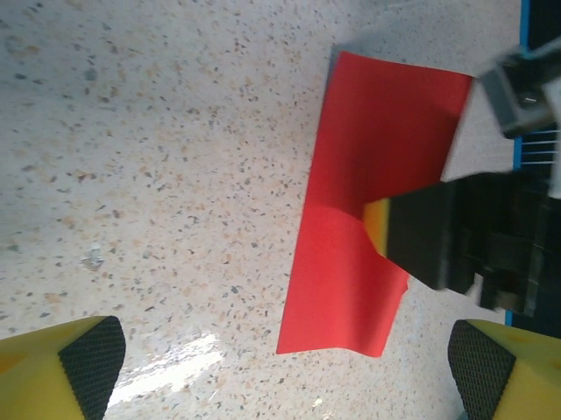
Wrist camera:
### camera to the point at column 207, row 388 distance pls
I'd say 174 mm.

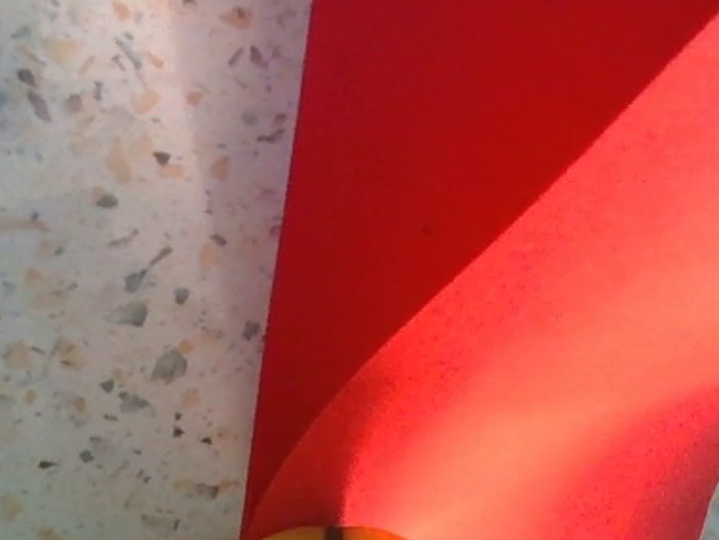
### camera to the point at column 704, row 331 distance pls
I'd say 117 mm.

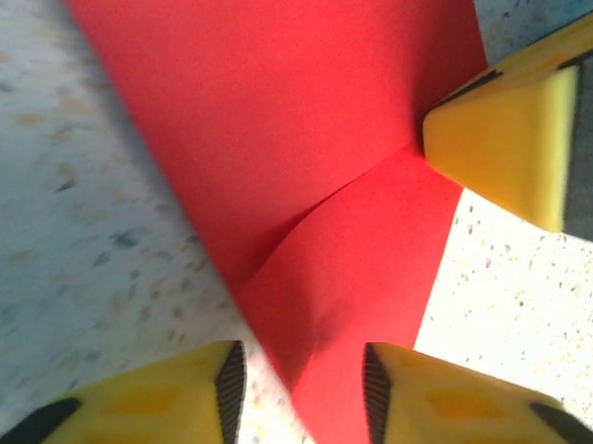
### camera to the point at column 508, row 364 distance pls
I'd say 149 mm.

